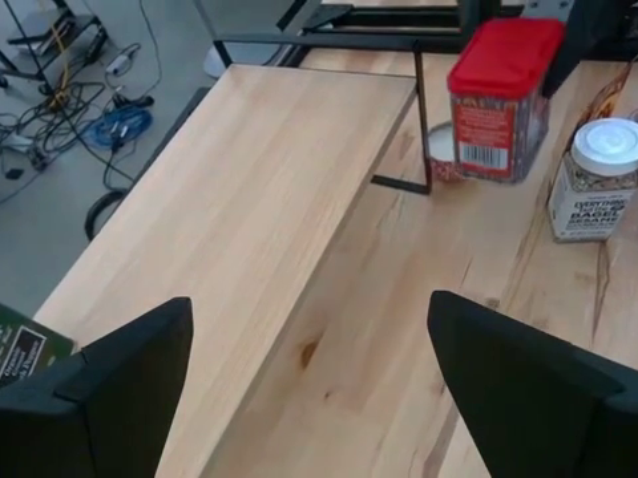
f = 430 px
Operator question: is the white-lidded jar at x=597, y=181 to the gripper's left in this view? Return a boolean.
Answer:
False
Teleop check — nudging the hand 400 millimetres forward, would it still be short of the white-lidded jar at x=597, y=181? Return a boolean.
Answer:
False
